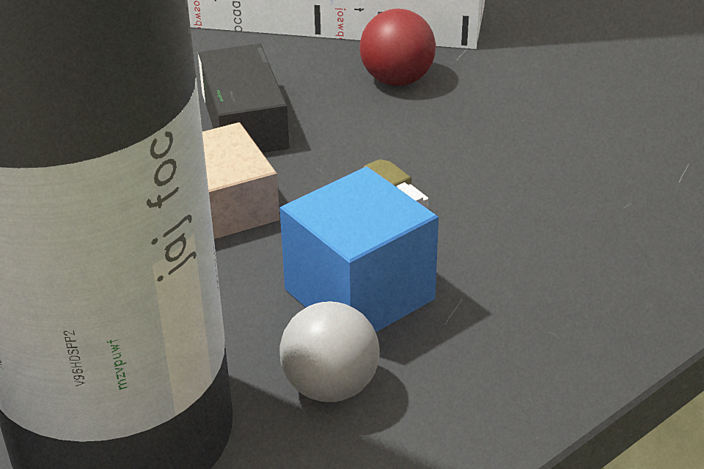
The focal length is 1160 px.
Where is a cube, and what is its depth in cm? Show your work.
Position in the image: (361, 248)
Endpoints: (282, 254), (437, 245)
Size in the image = √((437 - 282)² + (254 - 245)²) = 155 px
Physical size ≈ 6.8 cm
Depth = focal length · physical size / size in the image = 1160 · 6.8 / 155 = 50.9 cm
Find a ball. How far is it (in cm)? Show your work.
Position in the image: (329, 352)
Endpoints: (329, 302), (329, 401)
Size in the image = 401 - 302 = 99 px
Physical size ≈ 3.9 cm
Depth = focal length · physical size / size in the image = 1160 · 3.9 / 99 = 45.7 cm
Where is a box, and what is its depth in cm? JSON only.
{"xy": [245, 94], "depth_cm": 60.1}
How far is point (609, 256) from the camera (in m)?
0.539
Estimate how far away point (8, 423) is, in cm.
41.3
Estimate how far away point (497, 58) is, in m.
0.683
